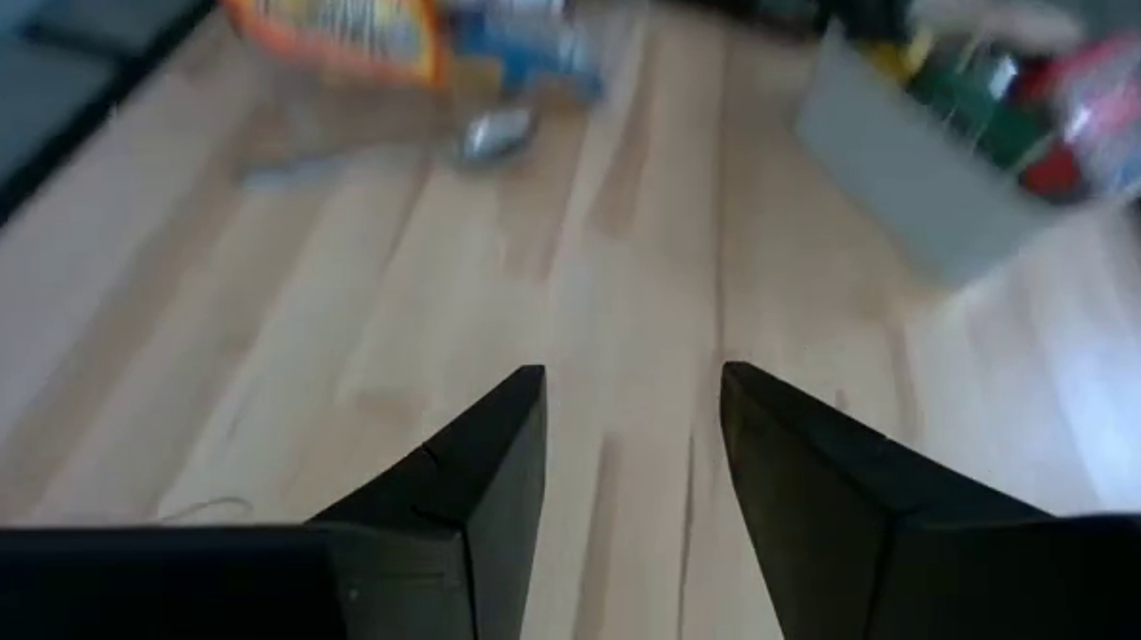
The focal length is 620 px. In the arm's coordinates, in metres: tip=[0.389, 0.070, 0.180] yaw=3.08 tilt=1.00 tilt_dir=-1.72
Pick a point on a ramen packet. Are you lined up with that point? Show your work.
Ramen packet: pixel (333, 8)
Spot straight below the gripper: (552, 608)
Offset right in the picture ≈ -0.136 m
Offset up in the picture ≈ 0.269 m
Picture right, in the arm's axes = (cos(yaw), sin(yaw)) = (cos(3.08), sin(3.08)) = (-0.998, 0.062)
Picture up, in the arm's axes = (-sin(yaw), cos(yaw)) = (-0.062, -0.998)
Move = offset right × picture right + offset up × picture up = -0.136 × (-0.998, 0.062) + 0.269 × (-0.062, -0.998) = (0.119, -0.277) m
New position = tip + move = (0.389, 0.070) + (0.119, -0.277) = (0.508, -0.207) m
Length of the move = √(0.119² + (-0.277)²) = 0.301 m
Lined up (within 0.02 m)? 0.301 ≥ 0.02, so no
